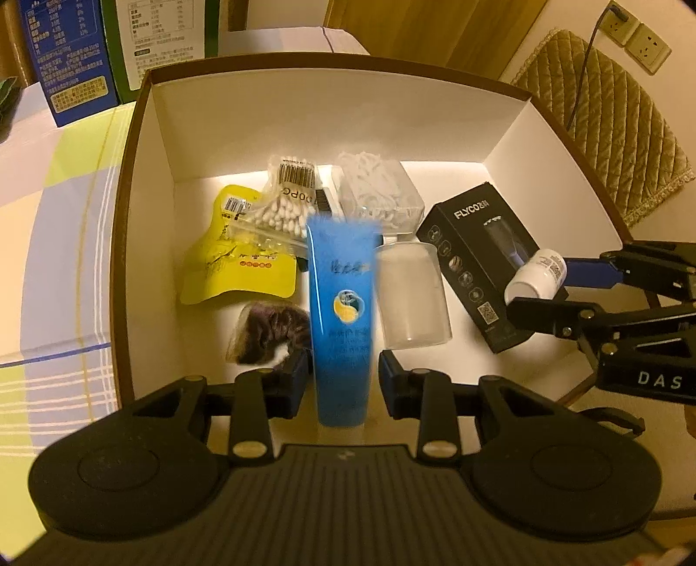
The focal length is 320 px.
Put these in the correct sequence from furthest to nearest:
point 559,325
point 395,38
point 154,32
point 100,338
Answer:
point 395,38 → point 154,32 → point 100,338 → point 559,325

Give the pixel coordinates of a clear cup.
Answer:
(411, 301)

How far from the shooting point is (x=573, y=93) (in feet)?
1.49

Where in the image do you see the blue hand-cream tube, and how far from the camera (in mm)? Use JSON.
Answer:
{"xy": [342, 314], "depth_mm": 139}

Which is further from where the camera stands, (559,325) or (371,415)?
(371,415)

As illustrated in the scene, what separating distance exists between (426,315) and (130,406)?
0.21 m

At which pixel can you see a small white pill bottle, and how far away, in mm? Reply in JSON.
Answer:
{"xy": [537, 279], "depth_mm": 149}

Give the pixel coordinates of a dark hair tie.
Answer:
(270, 331)

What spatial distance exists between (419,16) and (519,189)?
0.42 metres

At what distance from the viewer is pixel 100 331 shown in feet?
0.60

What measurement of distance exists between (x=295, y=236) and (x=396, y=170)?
4.18 inches

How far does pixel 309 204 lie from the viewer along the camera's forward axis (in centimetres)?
22.8

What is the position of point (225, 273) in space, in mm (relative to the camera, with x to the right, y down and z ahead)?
(-75, -3, 193)

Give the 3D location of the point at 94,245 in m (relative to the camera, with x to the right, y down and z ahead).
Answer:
(-0.205, -0.027, 0.206)

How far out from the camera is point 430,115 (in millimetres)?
255

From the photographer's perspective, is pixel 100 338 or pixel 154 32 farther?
pixel 154 32

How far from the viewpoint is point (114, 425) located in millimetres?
56

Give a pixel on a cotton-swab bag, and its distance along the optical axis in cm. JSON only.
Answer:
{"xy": [283, 209], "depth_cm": 21.9}

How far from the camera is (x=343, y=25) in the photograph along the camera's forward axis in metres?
0.43

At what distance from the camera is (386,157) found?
0.975ft

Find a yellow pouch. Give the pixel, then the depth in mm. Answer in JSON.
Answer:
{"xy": [239, 257], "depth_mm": 200}

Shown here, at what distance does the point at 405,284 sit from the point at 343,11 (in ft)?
1.58

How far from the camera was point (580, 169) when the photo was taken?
223 mm
